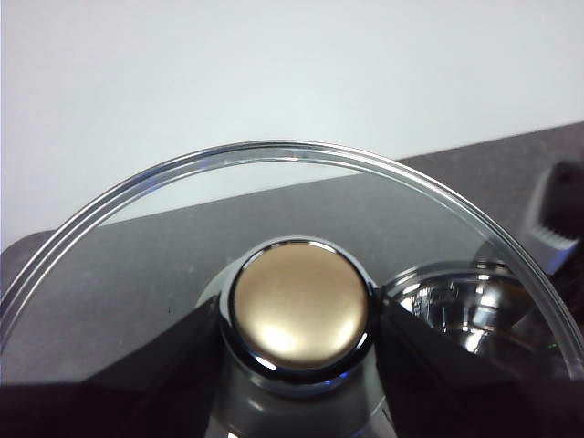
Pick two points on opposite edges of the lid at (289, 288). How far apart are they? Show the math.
Actual span ≈ 20.3 cm
Edge pixels: (6, 288), (552, 288)
Apparent span = 552 - 6 = 546 px
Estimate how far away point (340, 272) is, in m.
0.108
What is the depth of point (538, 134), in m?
0.923
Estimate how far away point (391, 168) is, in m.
0.181
